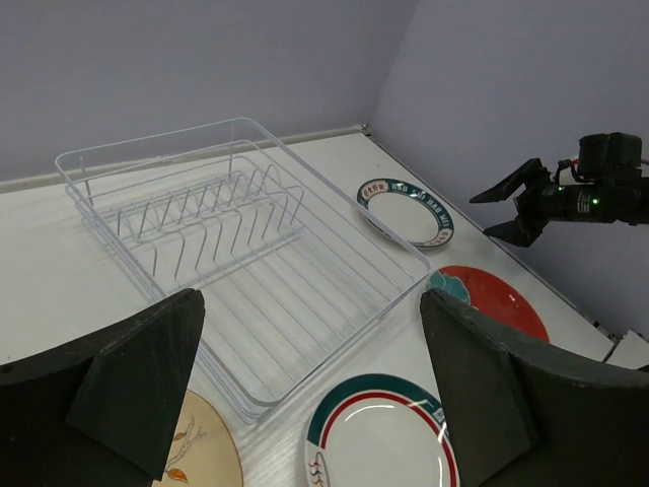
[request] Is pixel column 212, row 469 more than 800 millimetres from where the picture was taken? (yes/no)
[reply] No
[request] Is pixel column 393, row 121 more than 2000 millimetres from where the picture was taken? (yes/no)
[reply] No
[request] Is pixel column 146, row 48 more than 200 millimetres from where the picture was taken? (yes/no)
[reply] Yes
